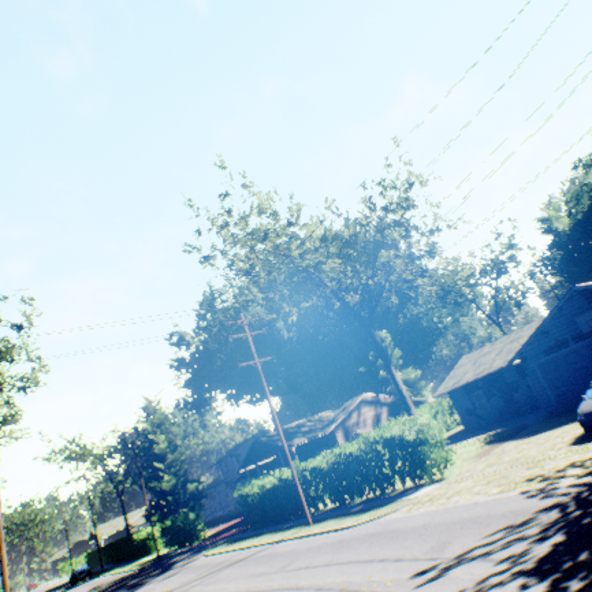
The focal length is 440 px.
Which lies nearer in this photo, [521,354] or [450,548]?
[450,548]

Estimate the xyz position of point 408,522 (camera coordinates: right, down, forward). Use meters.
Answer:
(3.85, 7.58, 14.77)

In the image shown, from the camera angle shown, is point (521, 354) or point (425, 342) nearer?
point (521, 354)

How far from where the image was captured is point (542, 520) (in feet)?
31.3

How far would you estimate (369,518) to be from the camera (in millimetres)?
17856

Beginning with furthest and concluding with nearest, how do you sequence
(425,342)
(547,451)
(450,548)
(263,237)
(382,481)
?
(425,342) > (263,237) > (382,481) > (547,451) > (450,548)

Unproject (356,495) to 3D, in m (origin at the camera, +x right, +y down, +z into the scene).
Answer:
(3.46, 10.90, 24.41)

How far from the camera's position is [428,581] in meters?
9.27

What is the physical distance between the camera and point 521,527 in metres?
9.72

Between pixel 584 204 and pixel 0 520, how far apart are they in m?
58.0

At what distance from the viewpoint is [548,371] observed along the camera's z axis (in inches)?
940

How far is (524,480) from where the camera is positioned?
13.1m

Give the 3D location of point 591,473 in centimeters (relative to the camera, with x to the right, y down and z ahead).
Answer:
(779, 466, 1095)

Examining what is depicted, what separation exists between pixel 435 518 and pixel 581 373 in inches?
569

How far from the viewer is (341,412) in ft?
151

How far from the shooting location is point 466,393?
34020mm

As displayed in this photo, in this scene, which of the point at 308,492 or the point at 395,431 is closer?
the point at 395,431

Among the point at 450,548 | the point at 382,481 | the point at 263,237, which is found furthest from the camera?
the point at 263,237

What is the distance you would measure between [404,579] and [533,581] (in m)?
3.66

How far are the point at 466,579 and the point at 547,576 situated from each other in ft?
5.98

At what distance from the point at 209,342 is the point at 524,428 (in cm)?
5683

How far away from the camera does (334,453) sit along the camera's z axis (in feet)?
80.9

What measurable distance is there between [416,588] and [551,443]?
1072 cm
